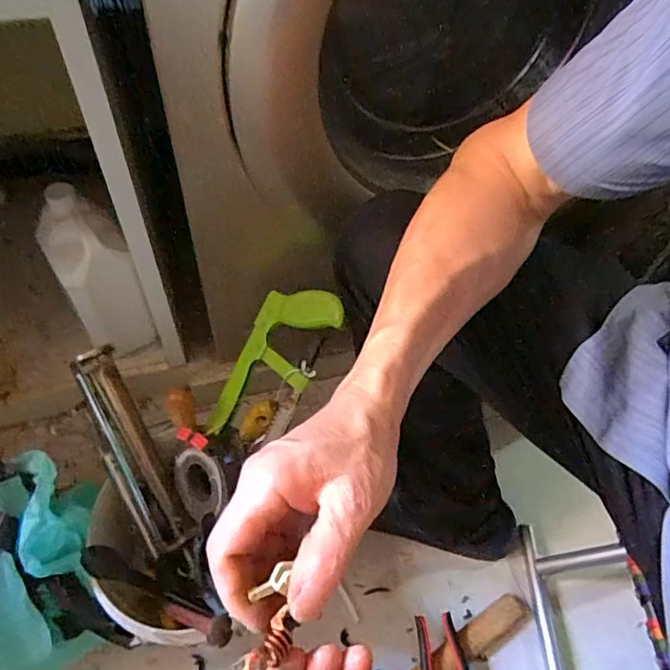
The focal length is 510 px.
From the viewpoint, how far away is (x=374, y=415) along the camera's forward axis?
0.965 ft

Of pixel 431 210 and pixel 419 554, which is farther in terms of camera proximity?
pixel 419 554

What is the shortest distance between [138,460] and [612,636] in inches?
25.22

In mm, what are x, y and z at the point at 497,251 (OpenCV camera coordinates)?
(117, -60, 365)

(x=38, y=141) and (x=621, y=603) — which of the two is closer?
(x=38, y=141)

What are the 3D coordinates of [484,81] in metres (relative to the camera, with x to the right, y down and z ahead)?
(0.173, -0.294, 0.583)

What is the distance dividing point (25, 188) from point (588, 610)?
0.918 m

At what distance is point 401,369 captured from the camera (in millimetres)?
317

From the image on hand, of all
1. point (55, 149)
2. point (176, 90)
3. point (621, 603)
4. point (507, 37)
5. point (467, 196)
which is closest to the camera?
point (467, 196)

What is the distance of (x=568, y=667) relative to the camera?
66.1 centimetres

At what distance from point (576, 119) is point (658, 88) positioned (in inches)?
1.99

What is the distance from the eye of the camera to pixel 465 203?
367mm

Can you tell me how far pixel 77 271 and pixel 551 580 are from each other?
29.15 inches

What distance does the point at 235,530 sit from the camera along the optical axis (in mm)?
254

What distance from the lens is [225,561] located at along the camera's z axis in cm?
25.3

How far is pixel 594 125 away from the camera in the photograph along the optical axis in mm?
290

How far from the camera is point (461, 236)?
0.360 metres

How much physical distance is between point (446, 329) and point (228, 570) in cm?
20.9

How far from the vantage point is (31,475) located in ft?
1.699

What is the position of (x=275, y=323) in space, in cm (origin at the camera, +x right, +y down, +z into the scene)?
(-6.9, -1.3, 58.7)

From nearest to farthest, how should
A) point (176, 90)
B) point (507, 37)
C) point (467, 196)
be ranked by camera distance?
point (467, 196), point (176, 90), point (507, 37)

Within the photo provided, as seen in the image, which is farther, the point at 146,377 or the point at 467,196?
the point at 146,377

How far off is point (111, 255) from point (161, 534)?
1.122ft
